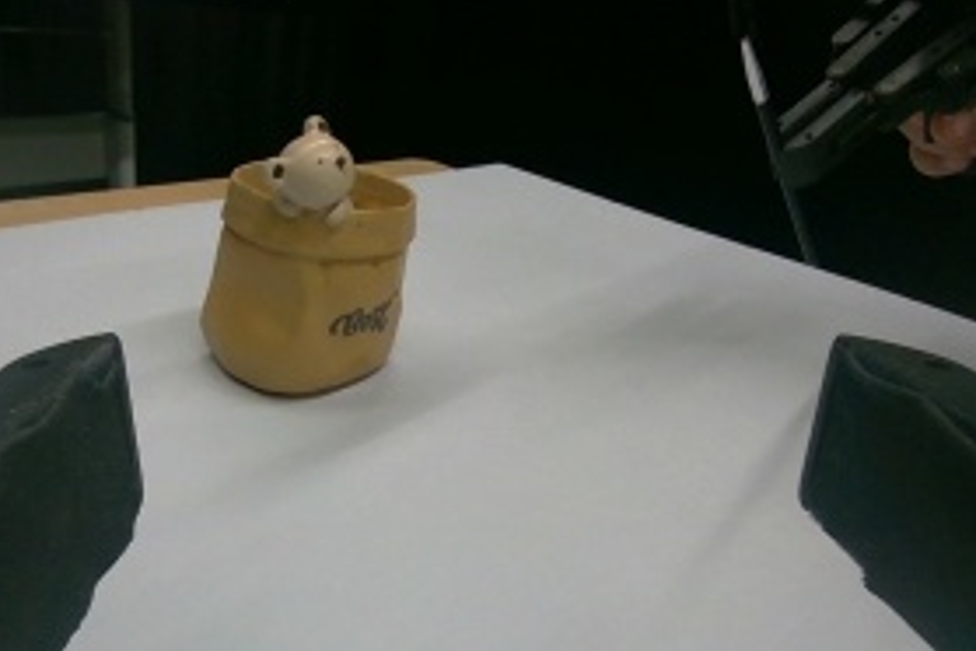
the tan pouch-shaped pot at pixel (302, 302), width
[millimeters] 74 mm
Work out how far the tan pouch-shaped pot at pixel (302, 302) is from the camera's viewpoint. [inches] 11.5 in
